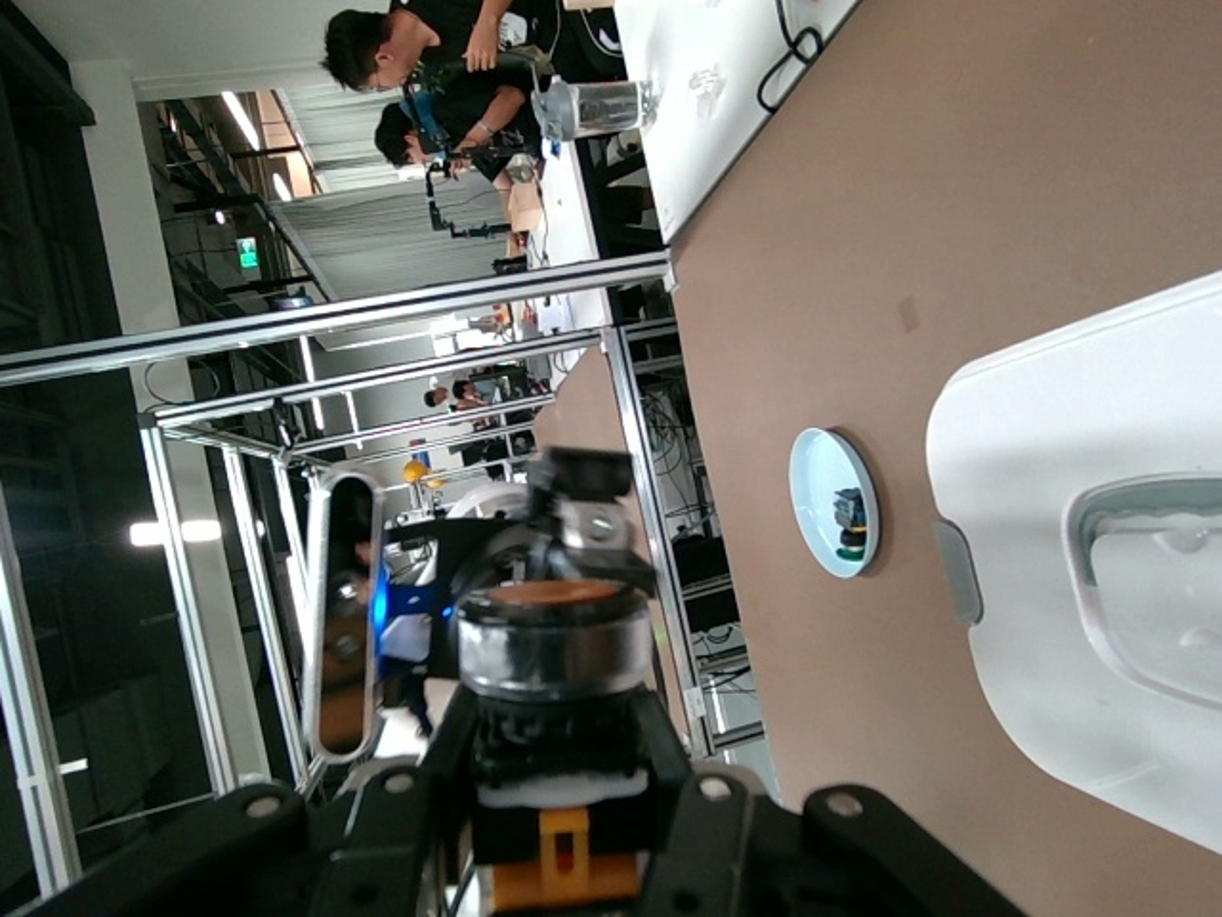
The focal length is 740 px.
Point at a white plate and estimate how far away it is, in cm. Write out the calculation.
Location: (825, 467)
Endpoints: (816, 429), (852, 575)
Span in pixels = sqrt((852 - 816)^2 + (575 - 429)^2) = 150 px
Real span: about 18.8 cm
Depth = focal length * real span / span in pixels = 740 * 18.8 / 150 = 92.7 cm
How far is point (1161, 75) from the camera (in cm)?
43.5
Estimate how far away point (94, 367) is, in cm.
123.6
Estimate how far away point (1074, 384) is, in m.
0.364
